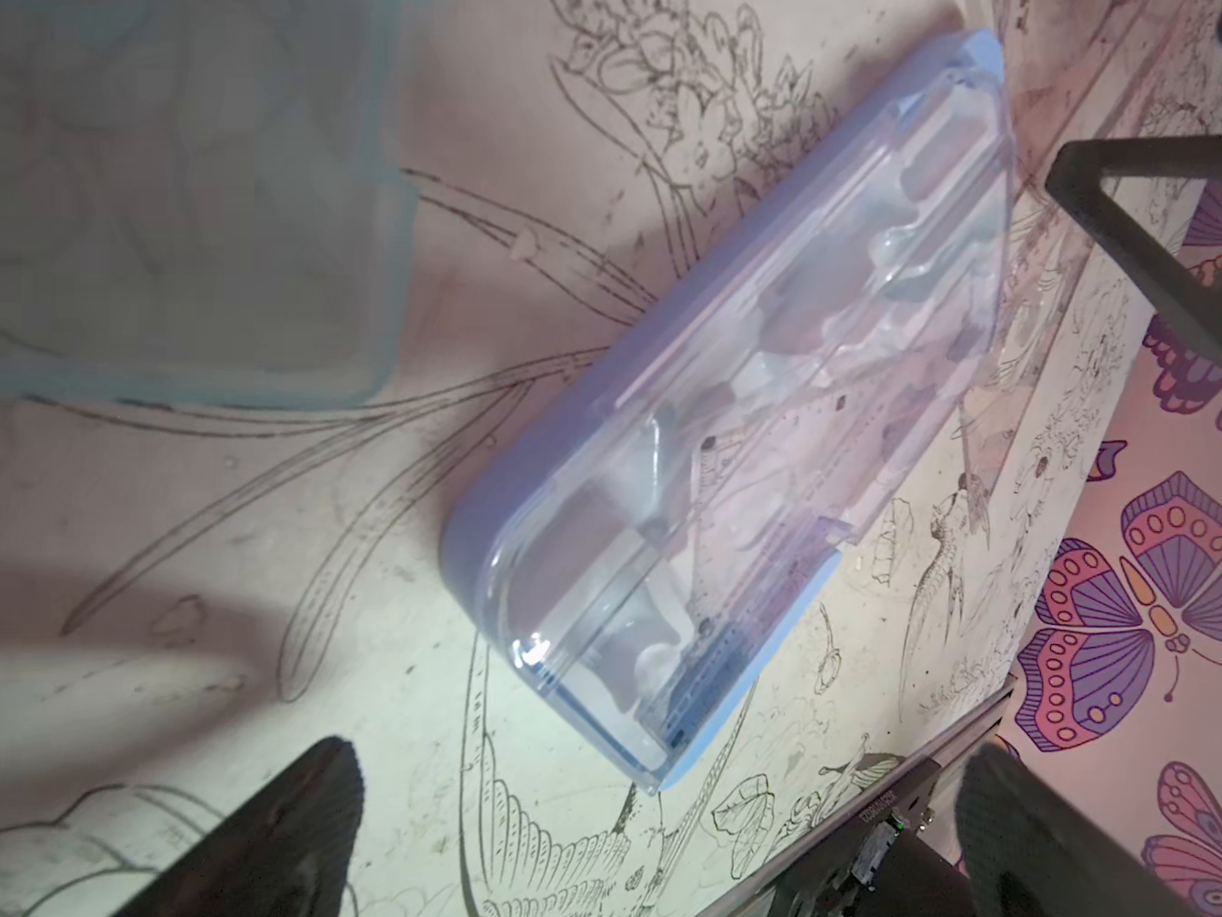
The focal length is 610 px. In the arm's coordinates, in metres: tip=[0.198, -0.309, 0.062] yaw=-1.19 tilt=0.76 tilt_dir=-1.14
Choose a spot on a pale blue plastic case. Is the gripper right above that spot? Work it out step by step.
Pale blue plastic case: at (646, 541)
Going straight down, the gripper lands at: (539, 652)
Gap right in the picture ~ 0.032 m
Gap up in the picture ~ 0.005 m
Picture right, in the arm's axes = (cos(yaw), sin(yaw)) = (cos(-1.19), sin(-1.19)) = (0.372, -0.928)
Picture up, in the arm's axes = (-sin(yaw), cos(yaw)) = (0.928, 0.372)
Move = gap right * picture right + gap up * picture up = 0.032 * (0.372, -0.928) + 0.005 * (0.928, 0.372) = (0.017, -0.028) m
New position = tip + move = (0.198, -0.309) + (0.017, -0.028) = (0.215, -0.337) m
Length of the move = sqrt(0.017**2 + (-0.028)**2) = 0.033 m
Lined up (within 0.02 m)? 0.033 >= 0.02, so no
